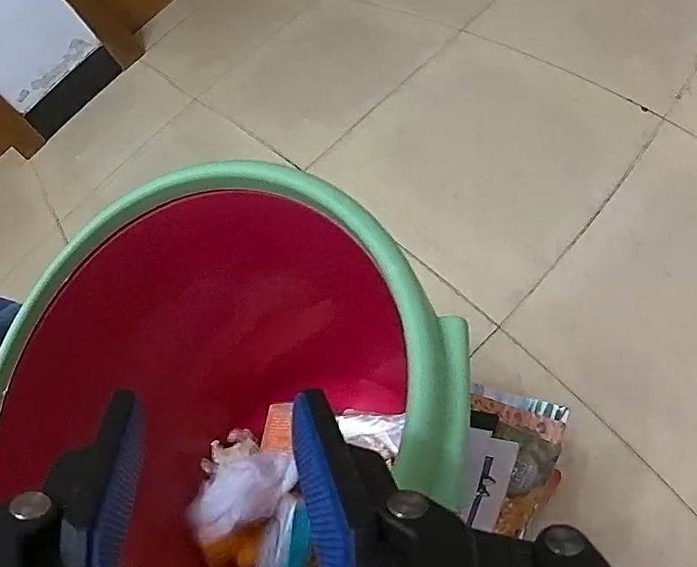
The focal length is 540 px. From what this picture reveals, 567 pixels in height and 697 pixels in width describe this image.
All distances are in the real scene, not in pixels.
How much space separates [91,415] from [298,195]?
197 mm

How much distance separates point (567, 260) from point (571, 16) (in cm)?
62.3

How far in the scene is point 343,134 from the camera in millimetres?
1057

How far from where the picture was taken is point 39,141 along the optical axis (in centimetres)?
152.4

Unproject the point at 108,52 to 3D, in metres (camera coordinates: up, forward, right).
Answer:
(0.767, 1.523, -0.754)

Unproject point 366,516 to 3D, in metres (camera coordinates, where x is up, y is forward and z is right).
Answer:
(-0.037, 0.081, 0.004)

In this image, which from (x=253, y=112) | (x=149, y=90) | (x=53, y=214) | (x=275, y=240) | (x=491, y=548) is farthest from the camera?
(x=149, y=90)

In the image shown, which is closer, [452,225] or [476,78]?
[452,225]

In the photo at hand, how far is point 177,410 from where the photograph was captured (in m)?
0.375

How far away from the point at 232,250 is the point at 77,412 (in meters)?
0.141

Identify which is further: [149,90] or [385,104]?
[149,90]

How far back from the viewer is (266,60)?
1.304 meters

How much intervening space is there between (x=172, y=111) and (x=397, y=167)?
709mm

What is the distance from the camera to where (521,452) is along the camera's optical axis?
1.250 feet

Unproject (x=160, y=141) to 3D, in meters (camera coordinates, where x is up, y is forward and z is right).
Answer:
(0.364, 1.281, -0.470)

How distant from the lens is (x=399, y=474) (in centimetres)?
16.5

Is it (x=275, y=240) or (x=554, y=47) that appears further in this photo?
(x=554, y=47)

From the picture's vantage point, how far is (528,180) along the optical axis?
85.1cm

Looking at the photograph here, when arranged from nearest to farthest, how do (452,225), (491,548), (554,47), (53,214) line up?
(491,548) → (452,225) → (554,47) → (53,214)

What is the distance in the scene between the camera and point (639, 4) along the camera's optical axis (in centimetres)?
96.3

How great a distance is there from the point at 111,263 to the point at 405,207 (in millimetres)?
674

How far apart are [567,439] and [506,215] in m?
0.361

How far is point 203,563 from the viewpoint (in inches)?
14.09
